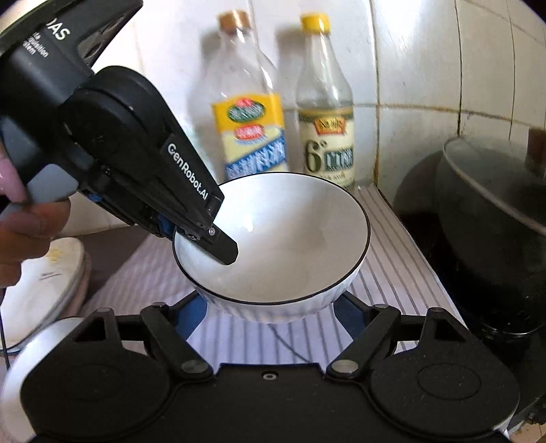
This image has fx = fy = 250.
Operator: How far away from the viewer does the bowl at 283,238 sit, in centimetres? Roughly is fine.
Robot: 18
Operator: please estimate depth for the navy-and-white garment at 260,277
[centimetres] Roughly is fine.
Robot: No navy-and-white garment visible
